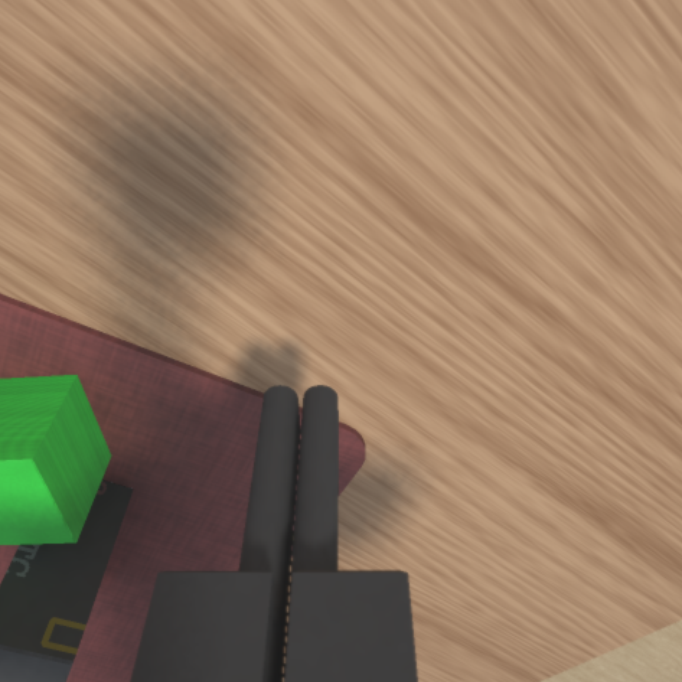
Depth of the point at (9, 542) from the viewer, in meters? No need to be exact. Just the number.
0.19
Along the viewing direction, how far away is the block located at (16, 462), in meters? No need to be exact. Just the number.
0.17
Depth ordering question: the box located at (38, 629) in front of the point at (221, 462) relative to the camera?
yes
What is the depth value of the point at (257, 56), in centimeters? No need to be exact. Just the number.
14
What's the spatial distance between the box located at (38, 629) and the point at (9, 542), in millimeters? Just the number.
26
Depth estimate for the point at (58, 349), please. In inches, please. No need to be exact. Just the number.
8
